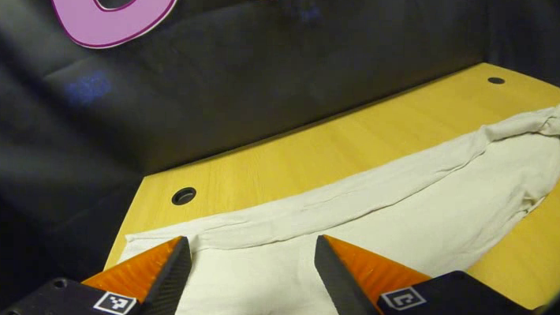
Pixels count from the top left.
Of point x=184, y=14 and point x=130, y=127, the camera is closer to point x=184, y=14.
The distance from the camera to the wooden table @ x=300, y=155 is 49.7 centimeters.
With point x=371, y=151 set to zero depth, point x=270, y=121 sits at 11.8 centimeters.
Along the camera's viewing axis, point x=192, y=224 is 36.9 centimeters out.
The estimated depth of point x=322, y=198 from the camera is 35.3 centimeters.
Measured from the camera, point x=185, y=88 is 45.7 centimeters away.
